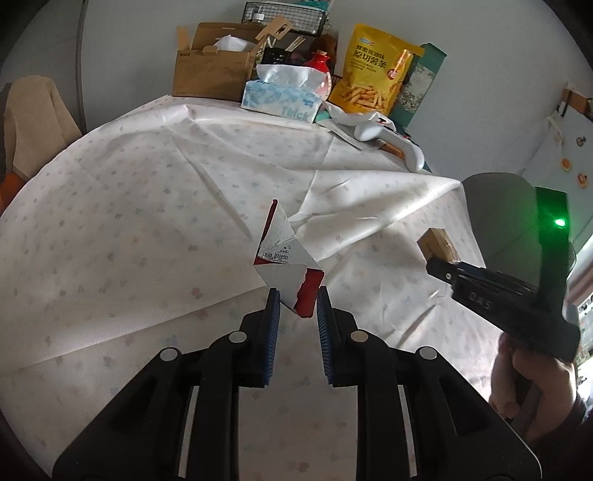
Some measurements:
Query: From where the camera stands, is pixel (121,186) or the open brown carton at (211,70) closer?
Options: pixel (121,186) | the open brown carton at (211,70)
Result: pixel (121,186)
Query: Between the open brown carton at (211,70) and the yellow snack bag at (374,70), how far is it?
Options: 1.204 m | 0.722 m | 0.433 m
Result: 0.433 m
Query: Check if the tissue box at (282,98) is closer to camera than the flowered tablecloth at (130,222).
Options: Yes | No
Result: No
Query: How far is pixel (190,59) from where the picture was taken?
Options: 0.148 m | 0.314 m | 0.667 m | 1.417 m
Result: 0.314 m
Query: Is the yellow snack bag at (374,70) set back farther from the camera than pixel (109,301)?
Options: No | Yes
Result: Yes
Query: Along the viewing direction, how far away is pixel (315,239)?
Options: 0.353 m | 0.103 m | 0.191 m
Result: 0.191 m
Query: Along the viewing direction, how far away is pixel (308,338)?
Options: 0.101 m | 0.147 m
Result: 0.147 m
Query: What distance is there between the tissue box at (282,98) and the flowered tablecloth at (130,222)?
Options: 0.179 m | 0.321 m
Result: 0.321 m
